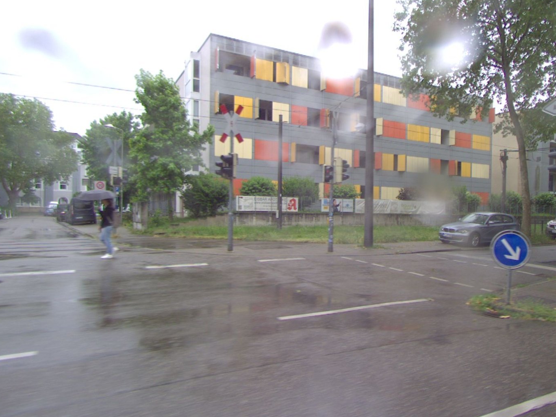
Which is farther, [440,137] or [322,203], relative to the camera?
[440,137]

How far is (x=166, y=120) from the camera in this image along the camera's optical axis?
23.4m

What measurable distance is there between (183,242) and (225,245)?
250cm

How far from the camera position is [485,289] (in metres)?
7.11

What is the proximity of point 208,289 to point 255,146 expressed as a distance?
10051mm

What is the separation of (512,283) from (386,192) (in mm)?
25790

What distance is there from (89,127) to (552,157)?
38656 millimetres

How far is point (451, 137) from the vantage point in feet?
120

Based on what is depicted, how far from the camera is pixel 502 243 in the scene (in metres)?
6.93

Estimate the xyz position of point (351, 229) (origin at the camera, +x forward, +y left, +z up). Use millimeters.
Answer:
(21112, -3970, -1072)

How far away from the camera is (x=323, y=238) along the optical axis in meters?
17.0

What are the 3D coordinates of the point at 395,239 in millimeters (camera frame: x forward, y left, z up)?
(17346, -5223, -1319)

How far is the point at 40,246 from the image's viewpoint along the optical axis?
44.6ft

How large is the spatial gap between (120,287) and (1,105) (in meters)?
75.7

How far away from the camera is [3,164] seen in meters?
72.1

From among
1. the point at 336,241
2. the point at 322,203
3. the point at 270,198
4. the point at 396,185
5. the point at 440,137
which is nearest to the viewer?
the point at 336,241

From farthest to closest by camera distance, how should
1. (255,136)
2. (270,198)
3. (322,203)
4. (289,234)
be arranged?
(255,136) → (322,203) → (270,198) → (289,234)

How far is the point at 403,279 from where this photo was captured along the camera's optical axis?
8.71 metres

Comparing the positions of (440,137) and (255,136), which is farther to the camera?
(440,137)

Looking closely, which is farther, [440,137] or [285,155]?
[440,137]

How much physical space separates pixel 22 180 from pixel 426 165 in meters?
75.4

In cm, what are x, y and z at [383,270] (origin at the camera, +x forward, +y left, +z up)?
(994, -268, -151)

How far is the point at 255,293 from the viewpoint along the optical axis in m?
29.0
